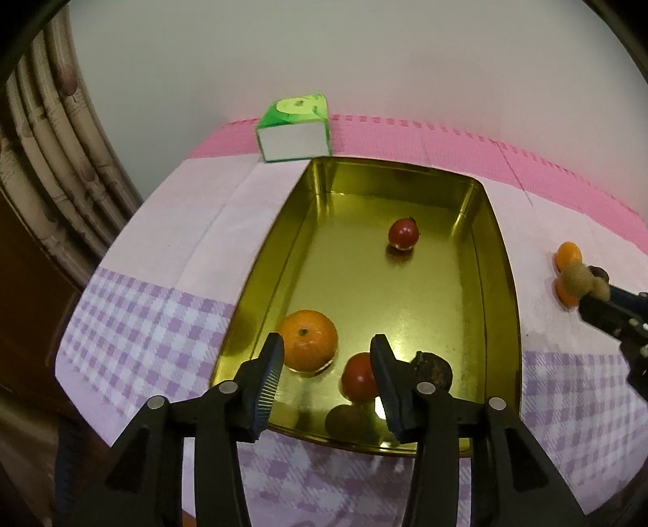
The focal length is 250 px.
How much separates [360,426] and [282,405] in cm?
5.4

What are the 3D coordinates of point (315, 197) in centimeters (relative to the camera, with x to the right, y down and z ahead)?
(-0.9, -7.2, 26.7)

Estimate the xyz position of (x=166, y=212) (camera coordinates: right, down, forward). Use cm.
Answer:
(-22.0, -7.3, 29.5)

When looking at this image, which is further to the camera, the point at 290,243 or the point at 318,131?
the point at 318,131

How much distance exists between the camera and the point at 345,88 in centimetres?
38.3

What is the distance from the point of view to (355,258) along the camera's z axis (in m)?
0.219

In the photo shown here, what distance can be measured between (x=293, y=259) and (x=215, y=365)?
0.397 feet

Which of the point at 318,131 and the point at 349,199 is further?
the point at 318,131

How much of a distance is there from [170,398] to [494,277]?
27.7cm

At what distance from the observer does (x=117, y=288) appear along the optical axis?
8.75 inches

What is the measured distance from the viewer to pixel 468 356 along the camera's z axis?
15.6 centimetres

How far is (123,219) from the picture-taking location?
729 millimetres

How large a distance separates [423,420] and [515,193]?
1.163 ft

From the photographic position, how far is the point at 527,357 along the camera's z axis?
146 mm

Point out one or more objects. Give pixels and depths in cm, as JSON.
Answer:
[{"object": "gold tin tray", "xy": [364, 300], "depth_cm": 19.4}, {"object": "green box", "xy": [293, 129], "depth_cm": 29.5}, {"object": "dark wrinkled fruit", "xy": [436, 369], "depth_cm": 13.4}]

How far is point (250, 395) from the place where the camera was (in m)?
0.072

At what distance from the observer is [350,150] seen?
34.5 cm
